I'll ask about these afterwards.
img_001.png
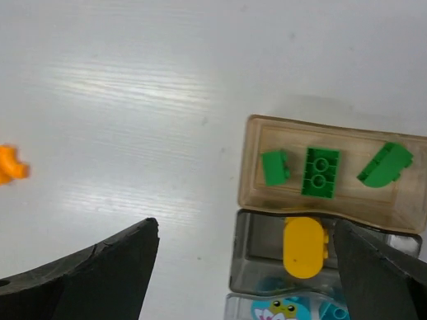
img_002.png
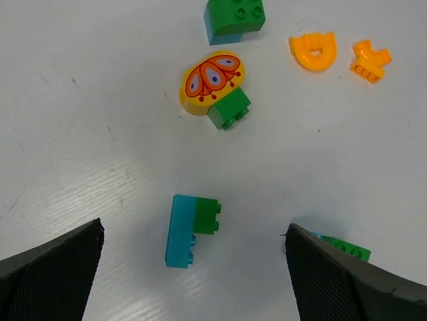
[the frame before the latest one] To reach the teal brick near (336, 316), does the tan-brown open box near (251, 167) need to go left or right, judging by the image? right
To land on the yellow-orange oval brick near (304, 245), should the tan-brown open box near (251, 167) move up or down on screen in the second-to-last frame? down
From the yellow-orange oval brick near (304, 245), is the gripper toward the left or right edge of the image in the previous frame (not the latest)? left
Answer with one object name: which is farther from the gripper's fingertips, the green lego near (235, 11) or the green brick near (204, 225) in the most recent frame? green lego
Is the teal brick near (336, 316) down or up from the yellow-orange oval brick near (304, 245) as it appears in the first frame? down
